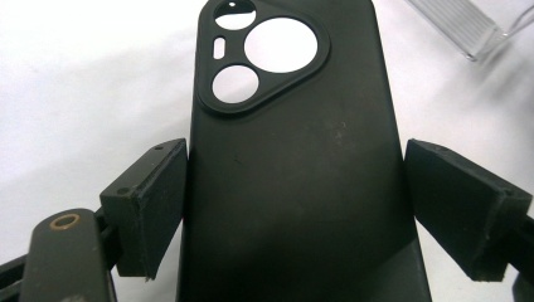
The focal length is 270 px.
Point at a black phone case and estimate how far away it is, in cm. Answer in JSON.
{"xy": [301, 234], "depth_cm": 8.6}
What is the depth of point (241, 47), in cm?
11.1
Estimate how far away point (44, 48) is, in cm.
16.5
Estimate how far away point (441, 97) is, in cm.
25.3
